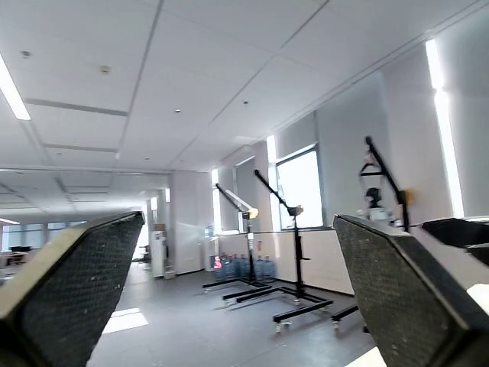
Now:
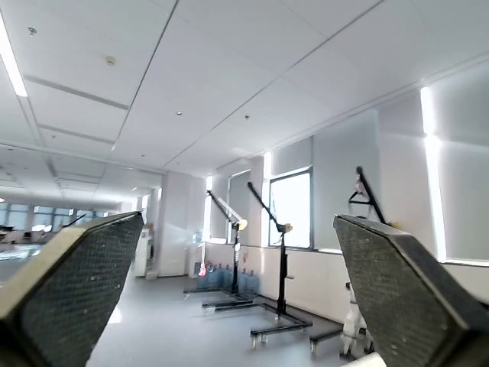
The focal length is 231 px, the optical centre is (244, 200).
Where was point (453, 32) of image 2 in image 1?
out of view
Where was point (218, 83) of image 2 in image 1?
[210, 75]
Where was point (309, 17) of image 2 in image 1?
out of view
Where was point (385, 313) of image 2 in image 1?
on the gripper
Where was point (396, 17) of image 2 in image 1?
out of view
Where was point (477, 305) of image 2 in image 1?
on the gripper
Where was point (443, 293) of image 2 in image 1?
on the gripper
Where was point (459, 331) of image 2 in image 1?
on the gripper
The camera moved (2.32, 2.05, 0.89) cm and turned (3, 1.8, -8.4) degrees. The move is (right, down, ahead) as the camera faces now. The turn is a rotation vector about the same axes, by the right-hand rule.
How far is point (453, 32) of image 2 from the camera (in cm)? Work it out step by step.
Match in image 1: out of view, so can't triangulate
Estimated depth ≈ 160.4 cm
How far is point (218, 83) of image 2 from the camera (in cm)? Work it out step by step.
Match in image 1: (210, 75)
Lens distortion: small
Without the rotation = (210, 75) rotated by (-3, -1.8, 8.4) degrees = (221, 86)
Disparity in x = 221 - 218 = 3 px, too small to triangulate
Estimated depth ≈ 236.6 cm
